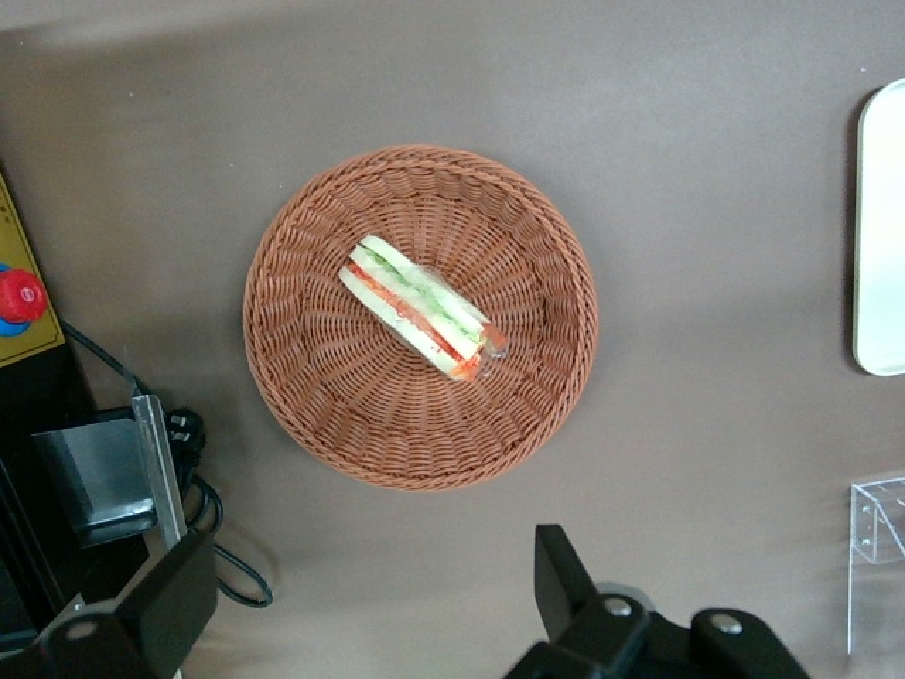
Compared with panning left, does panning the camera right carry more or less chance of the cream tray at x=883, y=227 blocking the middle of the view?
more
As the camera sees it, on which side, right or left, is the red button at x=19, y=299 free to be touched without a sideways swipe also catching the sandwich?
left
